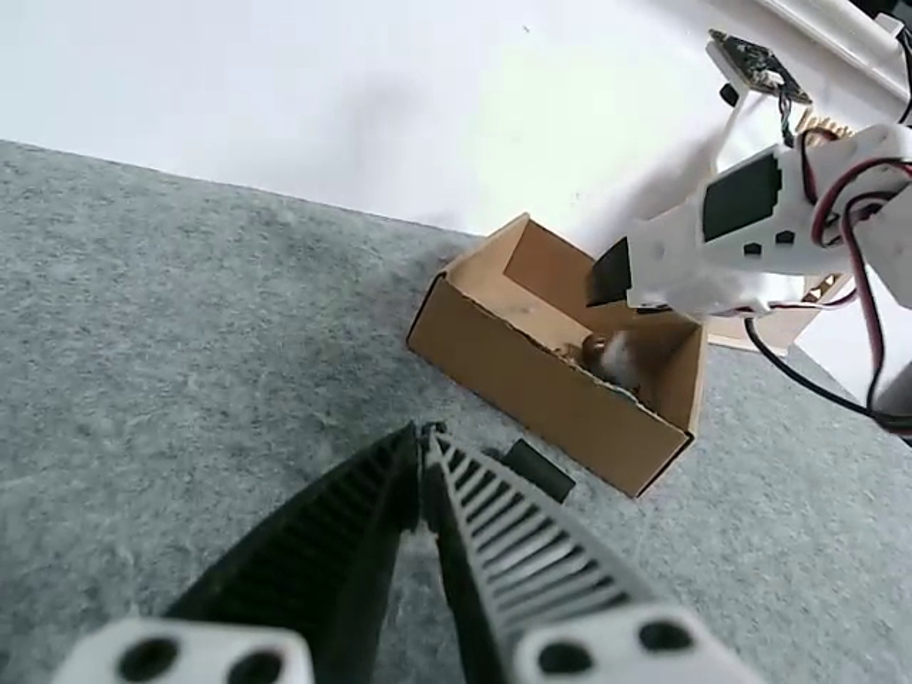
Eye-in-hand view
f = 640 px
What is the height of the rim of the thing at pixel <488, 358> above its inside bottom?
0.046 meters.
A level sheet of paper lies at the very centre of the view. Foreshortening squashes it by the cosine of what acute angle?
59 degrees.
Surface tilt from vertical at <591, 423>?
3 degrees.
